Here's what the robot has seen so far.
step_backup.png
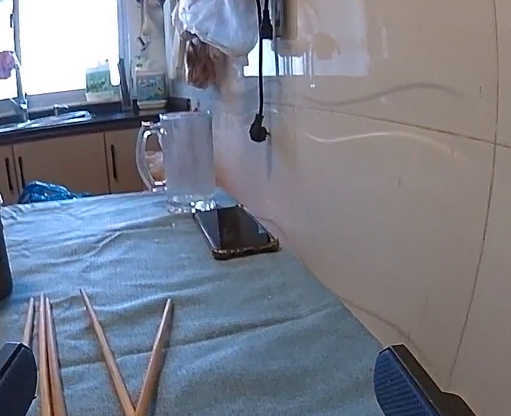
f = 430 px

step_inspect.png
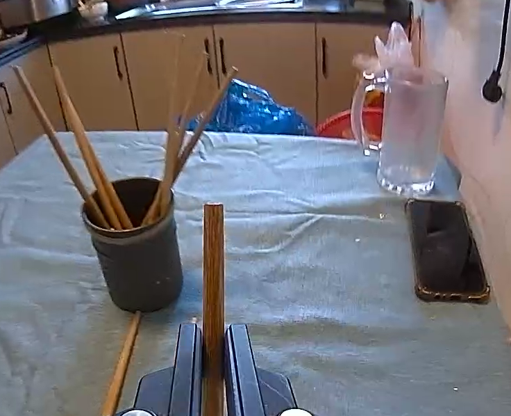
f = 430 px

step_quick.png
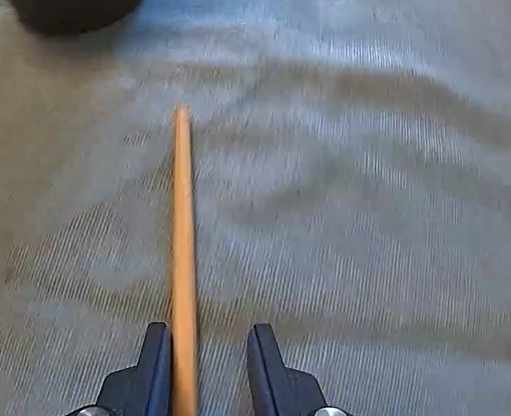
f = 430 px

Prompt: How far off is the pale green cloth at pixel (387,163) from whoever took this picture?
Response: 161 mm

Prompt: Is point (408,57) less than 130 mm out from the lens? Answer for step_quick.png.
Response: nope

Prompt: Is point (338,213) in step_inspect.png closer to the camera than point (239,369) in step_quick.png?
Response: nope

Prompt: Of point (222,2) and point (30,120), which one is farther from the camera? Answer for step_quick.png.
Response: point (222,2)

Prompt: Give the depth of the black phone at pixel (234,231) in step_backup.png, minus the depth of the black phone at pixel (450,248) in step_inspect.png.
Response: 113 mm

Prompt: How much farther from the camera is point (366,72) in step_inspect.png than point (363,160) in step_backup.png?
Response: 674 mm

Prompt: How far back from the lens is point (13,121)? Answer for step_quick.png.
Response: 157 mm

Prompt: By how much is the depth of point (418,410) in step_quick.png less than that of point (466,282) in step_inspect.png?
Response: 267 mm

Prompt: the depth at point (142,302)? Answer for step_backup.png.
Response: 382 mm

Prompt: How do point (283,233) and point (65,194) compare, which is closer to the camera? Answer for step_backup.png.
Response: point (283,233)

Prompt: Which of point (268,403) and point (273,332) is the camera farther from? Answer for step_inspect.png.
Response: point (273,332)

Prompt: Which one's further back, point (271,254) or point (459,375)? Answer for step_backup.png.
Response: point (271,254)

